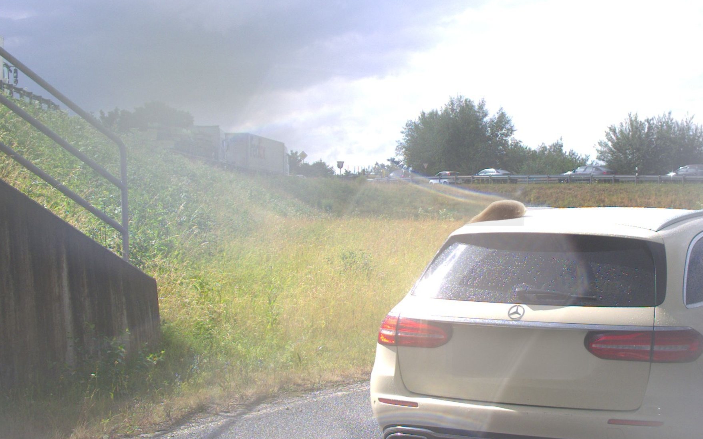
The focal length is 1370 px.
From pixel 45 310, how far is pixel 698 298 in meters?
6.54

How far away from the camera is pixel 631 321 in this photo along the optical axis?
6.20 meters

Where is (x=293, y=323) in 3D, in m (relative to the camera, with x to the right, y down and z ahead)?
(-0.75, 1.32, 17.59)

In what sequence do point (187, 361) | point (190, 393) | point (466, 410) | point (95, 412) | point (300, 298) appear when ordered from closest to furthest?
point (466, 410), point (95, 412), point (190, 393), point (187, 361), point (300, 298)

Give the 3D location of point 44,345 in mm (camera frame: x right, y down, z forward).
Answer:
(-2567, 1046, 11460)

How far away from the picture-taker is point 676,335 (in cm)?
612

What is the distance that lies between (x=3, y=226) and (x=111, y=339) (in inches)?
61.7

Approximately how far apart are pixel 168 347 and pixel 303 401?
2.73 meters

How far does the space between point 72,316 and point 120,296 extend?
71cm

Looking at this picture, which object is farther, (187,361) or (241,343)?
(241,343)

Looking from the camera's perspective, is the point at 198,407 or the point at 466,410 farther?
the point at 198,407

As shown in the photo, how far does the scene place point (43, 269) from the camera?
37.9 feet

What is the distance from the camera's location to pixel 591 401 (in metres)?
6.18

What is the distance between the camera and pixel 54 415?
9.60 metres

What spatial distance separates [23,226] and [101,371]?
1368 millimetres

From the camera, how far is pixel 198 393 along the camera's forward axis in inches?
433

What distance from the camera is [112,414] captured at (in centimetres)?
982

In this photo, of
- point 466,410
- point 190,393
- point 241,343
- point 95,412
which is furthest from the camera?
point 241,343

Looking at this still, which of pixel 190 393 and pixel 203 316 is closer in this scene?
pixel 190 393

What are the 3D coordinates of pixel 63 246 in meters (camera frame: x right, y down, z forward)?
(-2.48, 0.23, 11.79)

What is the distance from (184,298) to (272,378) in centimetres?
275

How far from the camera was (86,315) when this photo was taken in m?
11.9

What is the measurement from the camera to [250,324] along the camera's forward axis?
15032 millimetres
